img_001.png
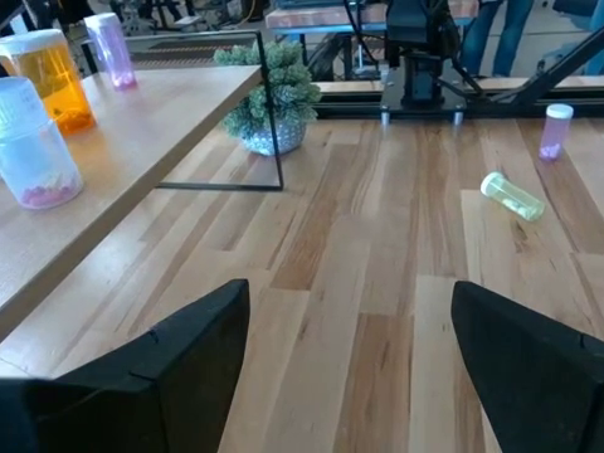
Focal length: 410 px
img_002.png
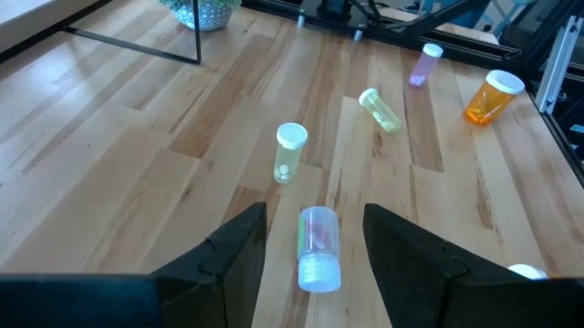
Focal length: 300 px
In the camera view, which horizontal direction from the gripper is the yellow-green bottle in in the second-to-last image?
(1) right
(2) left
1
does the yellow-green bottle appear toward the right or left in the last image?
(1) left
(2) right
2
